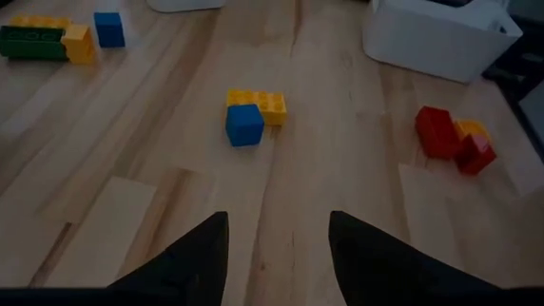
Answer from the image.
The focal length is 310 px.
### If the arm slides the green block seen at [32, 43] to the right in the image, does that move it toward or away from the yellow block seen at [467, 126]?
toward

### Which piece, right or left, would the red block seen at [439, 141] land in if the picture were sliced top to bottom at a point between the green block seen at [32, 43] and the red block seen at [439, 141]?
right

### Would a gripper nudging the yellow block seen at [467, 126] straight to the image's closest side edge push it right or left?
right

